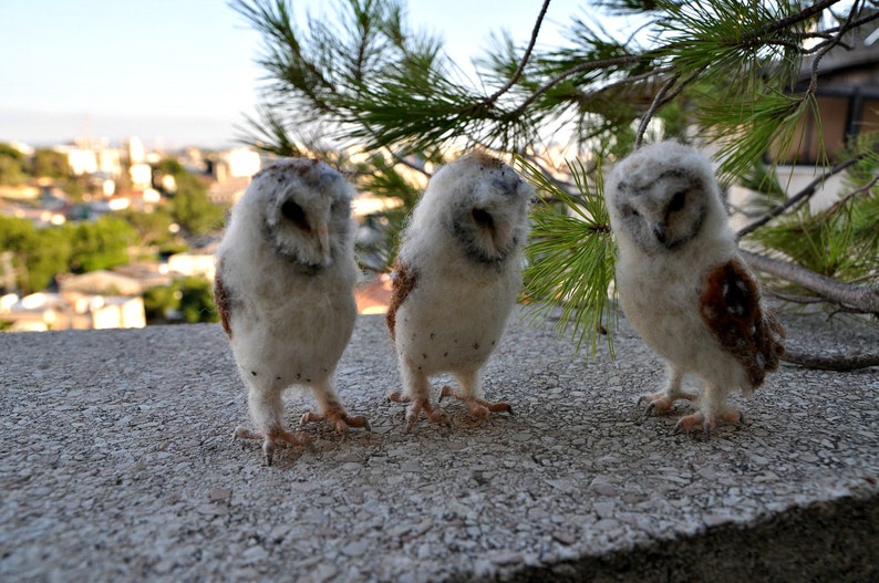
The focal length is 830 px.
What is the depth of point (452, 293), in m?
0.40
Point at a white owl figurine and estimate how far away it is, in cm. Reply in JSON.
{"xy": [289, 293], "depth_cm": 37.4}
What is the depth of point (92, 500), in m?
0.36
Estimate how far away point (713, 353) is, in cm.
39.2
